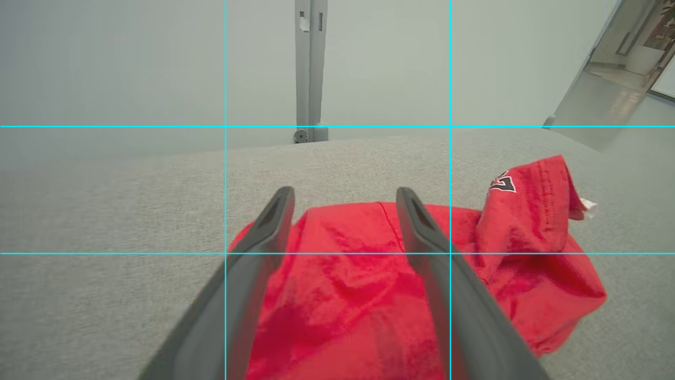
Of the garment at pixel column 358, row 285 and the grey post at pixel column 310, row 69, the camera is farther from the grey post.
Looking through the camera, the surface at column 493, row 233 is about 6.7 inches away.
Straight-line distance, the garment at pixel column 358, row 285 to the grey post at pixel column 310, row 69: 21.9 inches.
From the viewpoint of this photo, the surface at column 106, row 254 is 7.6 inches away.
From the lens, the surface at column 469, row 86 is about 30.7 inches away.
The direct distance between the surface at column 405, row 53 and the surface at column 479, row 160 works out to 16.2 inches.
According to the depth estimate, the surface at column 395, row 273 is 7.0 inches from the camera.
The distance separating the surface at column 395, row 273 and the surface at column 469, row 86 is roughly 30.8 inches.
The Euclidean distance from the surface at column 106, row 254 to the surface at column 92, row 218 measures 2.1 inches.
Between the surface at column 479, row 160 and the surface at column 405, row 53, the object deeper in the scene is the surface at column 405, row 53.
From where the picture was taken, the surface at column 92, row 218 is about 8.7 inches away.
